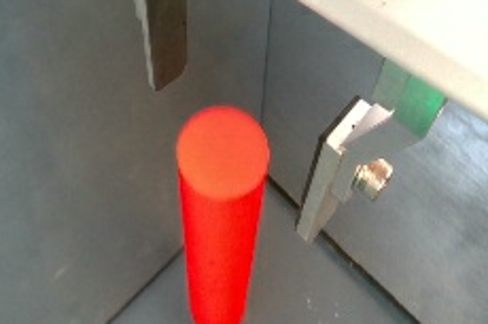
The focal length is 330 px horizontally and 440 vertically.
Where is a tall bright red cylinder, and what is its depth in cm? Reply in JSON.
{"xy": [223, 153], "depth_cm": 17.8}
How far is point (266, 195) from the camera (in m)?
0.355
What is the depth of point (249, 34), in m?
0.342
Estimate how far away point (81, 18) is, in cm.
26.1
